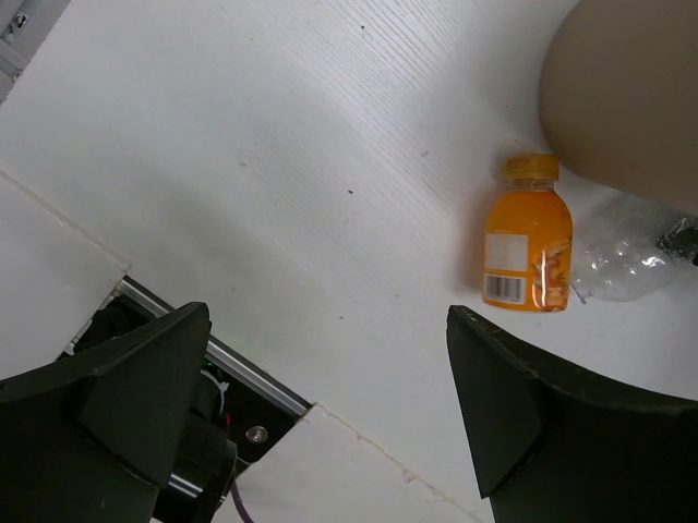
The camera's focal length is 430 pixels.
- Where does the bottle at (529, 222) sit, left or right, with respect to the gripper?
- right
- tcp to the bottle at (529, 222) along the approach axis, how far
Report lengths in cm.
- 14.7 cm
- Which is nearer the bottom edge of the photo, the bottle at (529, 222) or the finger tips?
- the finger tips
